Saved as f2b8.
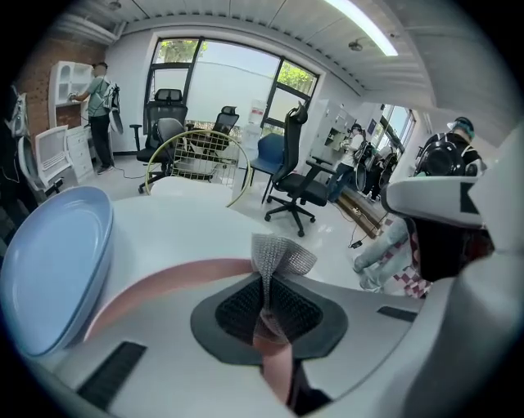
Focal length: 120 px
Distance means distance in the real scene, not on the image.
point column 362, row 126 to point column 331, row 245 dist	3.5 metres
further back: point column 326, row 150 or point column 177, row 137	point column 326, row 150
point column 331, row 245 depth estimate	1.2 metres
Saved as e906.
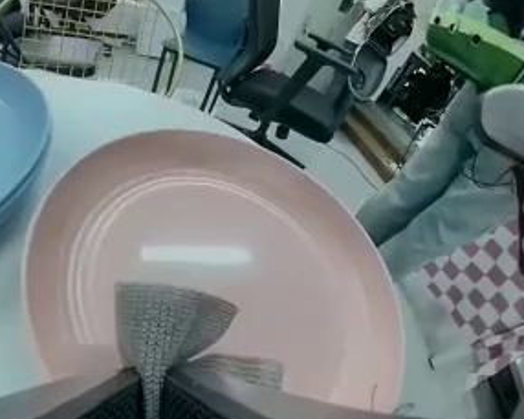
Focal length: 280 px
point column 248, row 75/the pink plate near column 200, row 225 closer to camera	the pink plate near column 200, row 225
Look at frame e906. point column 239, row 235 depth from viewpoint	0.2 metres
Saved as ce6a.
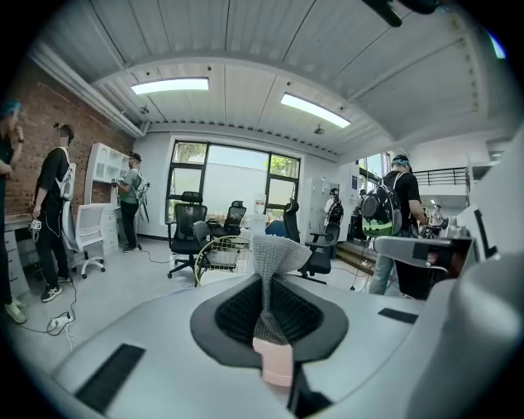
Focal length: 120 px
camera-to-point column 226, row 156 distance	3.0 metres
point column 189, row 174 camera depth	2.9 metres
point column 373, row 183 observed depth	4.0 metres
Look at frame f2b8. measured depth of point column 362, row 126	2.4 metres
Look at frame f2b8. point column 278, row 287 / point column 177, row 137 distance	0.8 metres
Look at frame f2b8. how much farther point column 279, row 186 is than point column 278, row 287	1.0 metres
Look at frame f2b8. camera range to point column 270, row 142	1.5 metres
